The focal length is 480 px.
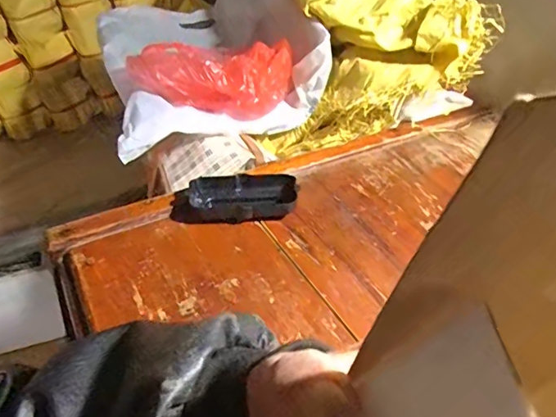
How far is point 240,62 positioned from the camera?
61.2cm

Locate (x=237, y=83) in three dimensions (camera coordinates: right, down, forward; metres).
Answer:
(-0.051, -0.158, 0.611)

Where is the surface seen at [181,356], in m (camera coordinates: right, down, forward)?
(-0.044, 0.067, 0.215)

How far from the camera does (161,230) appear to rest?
18.50 inches

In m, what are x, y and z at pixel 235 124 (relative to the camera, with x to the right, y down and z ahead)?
(-0.056, -0.111, 0.633)

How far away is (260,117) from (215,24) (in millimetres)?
404

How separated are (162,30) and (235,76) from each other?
432 mm

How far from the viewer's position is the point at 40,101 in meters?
1.243

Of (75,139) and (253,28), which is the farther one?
(75,139)

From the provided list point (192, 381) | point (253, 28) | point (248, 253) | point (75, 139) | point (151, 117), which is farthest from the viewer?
point (75, 139)

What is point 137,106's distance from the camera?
61.2 centimetres

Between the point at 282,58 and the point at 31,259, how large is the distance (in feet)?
2.633

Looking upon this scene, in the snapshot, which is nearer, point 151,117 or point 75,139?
point 151,117

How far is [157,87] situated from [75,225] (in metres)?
0.226

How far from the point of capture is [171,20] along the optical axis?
3.151 feet

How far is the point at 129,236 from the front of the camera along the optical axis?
46.3cm

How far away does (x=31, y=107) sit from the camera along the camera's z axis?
123.8cm

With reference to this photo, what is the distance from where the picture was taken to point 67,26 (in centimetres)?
124.0

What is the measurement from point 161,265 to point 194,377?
235 millimetres

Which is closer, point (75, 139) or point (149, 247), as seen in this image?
point (149, 247)

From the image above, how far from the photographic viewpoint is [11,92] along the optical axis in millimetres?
1204

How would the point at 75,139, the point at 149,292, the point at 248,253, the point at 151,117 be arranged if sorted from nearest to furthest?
1. the point at 149,292
2. the point at 248,253
3. the point at 151,117
4. the point at 75,139
